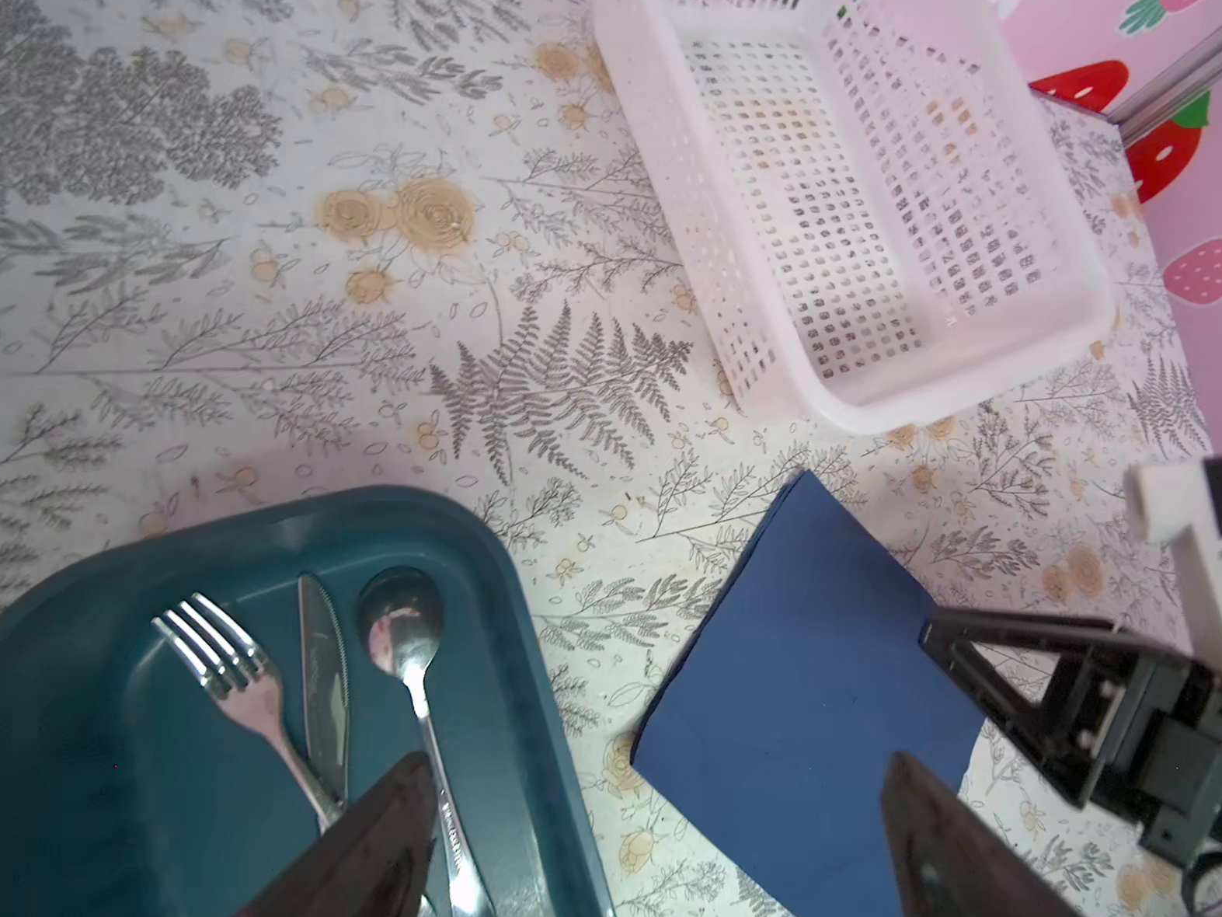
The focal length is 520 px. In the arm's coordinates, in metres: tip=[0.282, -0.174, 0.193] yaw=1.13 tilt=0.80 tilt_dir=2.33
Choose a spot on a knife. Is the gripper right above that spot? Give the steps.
Knife: at (323, 654)
Going straight down, the gripper lands at: (550, 704)
Gap right in the picture ≈ -0.091 m
Gap up in the picture ≈ 0.018 m
Picture right, in the arm's axes = (cos(yaw), sin(yaw)) = (cos(1.13), sin(1.13)) = (0.427, 0.904)
Picture up, in the arm's axes = (-sin(yaw), cos(yaw)) = (-0.904, 0.427)
Move = gap right × picture right + gap up × picture up = -0.091 × (0.427, 0.904) + 0.018 × (-0.904, 0.427) = (-0.055, -0.075) m
Goal = tip + move = (0.282, -0.174) + (-0.055, -0.075) = (0.227, -0.249) m
Distance to move = √((-0.055)² + (-0.075)²) = 0.093 m
Lined up (within 0.02 m)? 0.093 ≥ 0.02, so no
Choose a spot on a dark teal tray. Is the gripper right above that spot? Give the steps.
Dark teal tray: at (121, 810)
Going straight down, the gripper lands at: (550, 704)
Gap right in the picture ≈ -0.146 m
Gap up in the picture ≈ -0.031 m
Picture right, in the arm's axes = (cos(yaw), sin(yaw)) = (cos(1.13), sin(1.13)) = (0.427, 0.904)
Picture up, in the arm's axes = (-sin(yaw), cos(yaw)) = (-0.904, 0.427)
Move = gap right × picture right + gap up × picture up = -0.146 × (0.427, 0.904) + (-0.031) × (-0.904, 0.427) = (-0.034, -0.145) m
Goal = tip + move = (0.282, -0.174) + (-0.034, -0.145) = (0.248, -0.319) m
Distance to move = √((-0.034)² + (-0.145)²) = 0.149 m
Lined up (within 0.02 m)? 0.149 ≥ 0.02, so no
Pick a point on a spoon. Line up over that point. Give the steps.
Spoon: at (401, 611)
Going straight down, the gripper lands at: (550, 704)
Gap right in the picture ≈ -0.062 m
Gap up in the picture ≈ 0.035 m
Picture right, in the arm's axes = (cos(yaw), sin(yaw)) = (cos(1.13), sin(1.13)) = (0.427, 0.904)
Picture up, in the arm's axes = (-sin(yaw), cos(yaw)) = (-0.904, 0.427)
Move = gap right × picture right + gap up × picture up = -0.062 × (0.427, 0.904) + 0.035 × (-0.904, 0.427) = (-0.058, -0.041) m
Goal = tip + move = (0.282, -0.174) + (-0.058, -0.041) = (0.224, -0.215) m
Distance to move = √((-0.058)² + (-0.041)²) = 0.071 m
Lined up before moving (within 0.02 m)? 0.071 ≥ 0.02, so no
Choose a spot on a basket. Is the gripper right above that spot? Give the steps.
Basket: at (882, 236)
Going straight down, the gripper lands at: (550, 704)
Gap right in the picture ≈ 0.257 m
Gap up in the picture ≈ 0.310 m
Picture right, in the arm's axes = (cos(yaw), sin(yaw)) = (cos(1.13), sin(1.13)) = (0.427, 0.904)
Picture up, in the arm's axes = (-sin(yaw), cos(yaw)) = (-0.904, 0.427)
Move = gap right × picture right + gap up × picture up = 0.257 × (0.427, 0.904) + 0.310 × (-0.904, 0.427) = (-0.171, 0.365) m
Goal = tip + move = (0.282, -0.174) + (-0.171, 0.365) = (0.111, 0.191) m
Distance to move = √((-0.171)² + 0.365²) = 0.403 m
Lined up (within 0.02 m)? 0.403 ≥ 0.02, so no
